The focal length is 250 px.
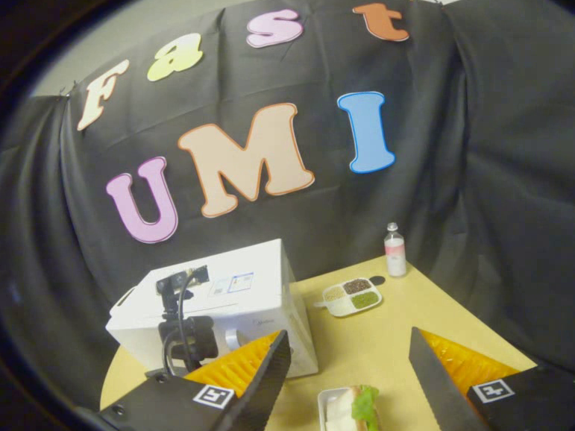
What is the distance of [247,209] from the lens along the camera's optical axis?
0.725 meters

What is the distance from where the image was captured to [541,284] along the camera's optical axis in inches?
15.91

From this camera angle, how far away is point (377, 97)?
0.626m

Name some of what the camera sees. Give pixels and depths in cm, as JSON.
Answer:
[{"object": "microwave", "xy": [242, 296], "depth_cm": 37.0}, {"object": "small bottle", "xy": [395, 250], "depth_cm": 61.2}]

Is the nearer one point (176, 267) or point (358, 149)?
point (176, 267)

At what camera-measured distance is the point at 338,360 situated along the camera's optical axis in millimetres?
416

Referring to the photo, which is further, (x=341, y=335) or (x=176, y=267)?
(x=176, y=267)

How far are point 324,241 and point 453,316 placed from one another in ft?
1.559

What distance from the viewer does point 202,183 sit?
0.692m

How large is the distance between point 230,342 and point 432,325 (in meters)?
0.430

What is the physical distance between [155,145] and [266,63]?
43.7 centimetres

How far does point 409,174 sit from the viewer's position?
0.705 meters

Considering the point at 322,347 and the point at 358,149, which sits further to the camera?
the point at 358,149

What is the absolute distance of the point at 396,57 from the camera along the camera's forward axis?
579 millimetres

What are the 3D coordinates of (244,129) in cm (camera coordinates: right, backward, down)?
(-13.5, -64.8, -28.1)

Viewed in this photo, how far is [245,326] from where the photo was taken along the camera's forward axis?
1.096 ft

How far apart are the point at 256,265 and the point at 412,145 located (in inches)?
24.75

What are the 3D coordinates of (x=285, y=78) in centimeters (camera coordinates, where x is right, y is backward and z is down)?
(-3.7, -60.8, -46.3)
